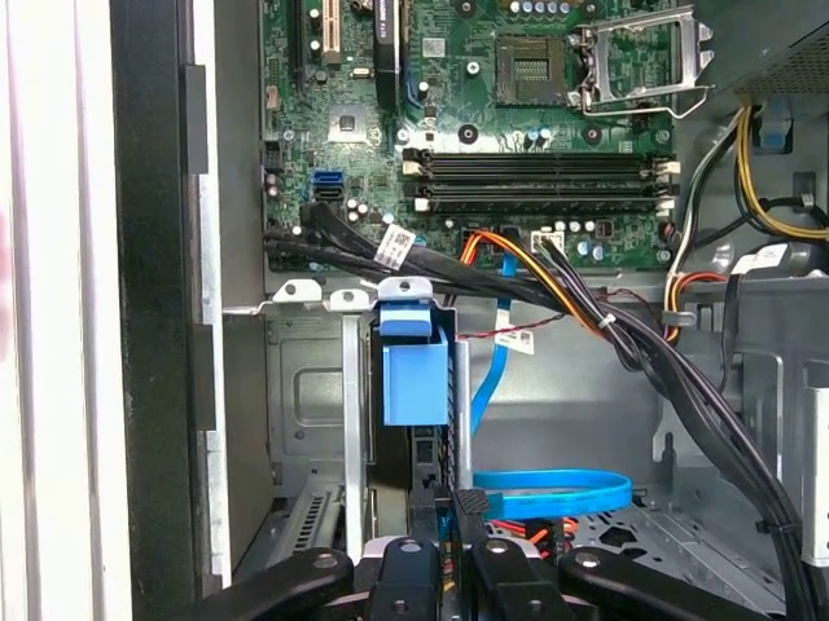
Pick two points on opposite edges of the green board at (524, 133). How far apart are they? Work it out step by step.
True size ≈ 24.1 cm
Endpoints: (264, 129), (670, 136)
Size in the image = √((670 - 264)² + (136 - 129)²) = 406 px
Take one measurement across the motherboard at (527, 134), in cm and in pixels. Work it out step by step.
True size ≈ 24.2 cm
Endpoints: (263, 134), (671, 134)
Size in the image = 671 - 263 = 408 px
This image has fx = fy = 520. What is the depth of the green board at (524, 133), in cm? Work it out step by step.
Distance from the camera = focal length × true size / size in the image = 520 × 24.1 / 406 = 30.9 cm
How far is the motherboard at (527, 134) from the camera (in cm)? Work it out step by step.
Distance from the camera = focal length × true size / size in the image = 520 × 24.2 / 408 = 30.8 cm
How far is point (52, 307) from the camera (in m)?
0.314
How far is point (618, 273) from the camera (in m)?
0.313
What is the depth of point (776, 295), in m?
0.227
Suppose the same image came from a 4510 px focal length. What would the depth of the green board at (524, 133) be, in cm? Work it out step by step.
Distance from the camera = focal length × true size / size in the image = 4510 × 24.1 / 406 = 267.7 cm
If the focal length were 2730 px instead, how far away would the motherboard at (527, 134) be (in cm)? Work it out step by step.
Distance from the camera = focal length × true size / size in the image = 2730 × 24.2 / 408 = 161.9 cm
